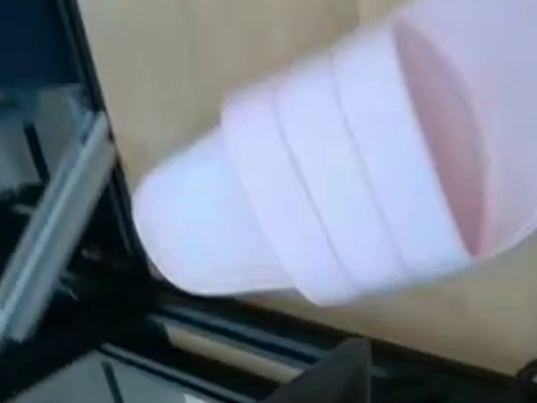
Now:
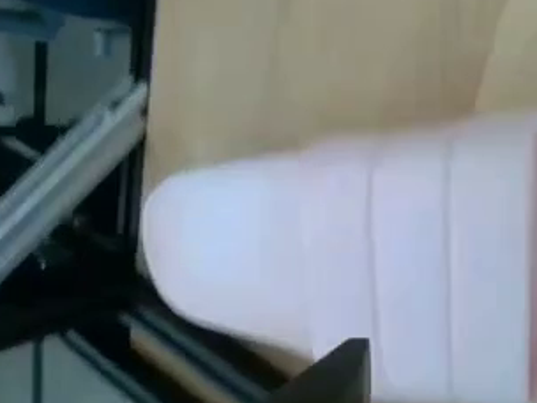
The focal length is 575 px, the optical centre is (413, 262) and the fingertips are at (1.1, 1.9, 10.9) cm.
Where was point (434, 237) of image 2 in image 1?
[344, 143]
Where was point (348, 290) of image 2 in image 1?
[295, 213]
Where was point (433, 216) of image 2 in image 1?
[337, 125]
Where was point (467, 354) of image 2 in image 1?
[405, 232]
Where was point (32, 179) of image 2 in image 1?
[38, 220]
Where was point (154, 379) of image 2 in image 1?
[197, 363]
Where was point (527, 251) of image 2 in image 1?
[419, 127]
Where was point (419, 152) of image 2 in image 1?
[310, 76]
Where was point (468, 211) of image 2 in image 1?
[362, 109]
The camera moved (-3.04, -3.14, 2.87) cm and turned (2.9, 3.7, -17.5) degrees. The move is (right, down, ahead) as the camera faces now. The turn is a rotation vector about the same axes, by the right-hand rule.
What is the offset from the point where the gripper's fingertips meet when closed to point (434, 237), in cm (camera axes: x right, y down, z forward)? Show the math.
Match in image 1: (344, 143)
Lens distortion: small
With the camera's turn undone = (344, 143) rotated by (-2.9, -3.7, 17.5) degrees = (342, 151)
Shift in x = 342 - 434 = -92 px
Pixels from centre = 342 - 413 = -71 px
Depth = (focal length × move right - pixels from centre × move ahead) / shift = (575 × (-3.04) - (-71) × 2.87) / (-92) = (-1748 - (-203.77)) / (-92) = -1544.23 / (-92) = 16.8 cm
Right of the camera = (x - centre x) × depth / focal length = (434 - 413) × 16.8 / 575 = 0.6 cm
Down from the camera = (y - centre y) × depth / focal length = (237 - 262) × 16.8 / 575 = -0.7 cm
From the fingertips = (right, down, depth) - fingertips = (0.6, -0.7, 16.8) - (1.1, 1.9, 10.9) = (-0.5, -2.6, 5.9) cm
Between the fingers? no
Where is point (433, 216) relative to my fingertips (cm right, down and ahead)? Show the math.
Match in image 1: (337, 125)
Lens distortion: small
With the camera's turn undone = (337, 125) rotated by (-2.9, -3.7, 17.5) degrees = (341, 132)
Shift in x = 341 - 433 = -92 px
Pixels from centre = 341 - 413 = -72 px
Depth = (focal length × move right - pixels from centre × move ahead) / shift = (575 × (-3.04) - (-72) × 2.87) / (-92) = (-1748 - (-206.64)) / (-92) = -1541.36 / (-92) = 16.8 cm
Right of the camera = (x - centre x) × depth / focal length = (433 - 413) × 16.8 / 575 = 0.6 cm
Down from the camera = (y - centre y) × depth / focal length = (216 - 262) × 16.8 / 575 = -1.3 cm
From the fingertips = (right, down, depth) - fingertips = (0.6, -1.3, 16.8) - (1.1, 1.9, 10.9) = (-0.5, -3.2, 5.9) cm
Between the fingers? no
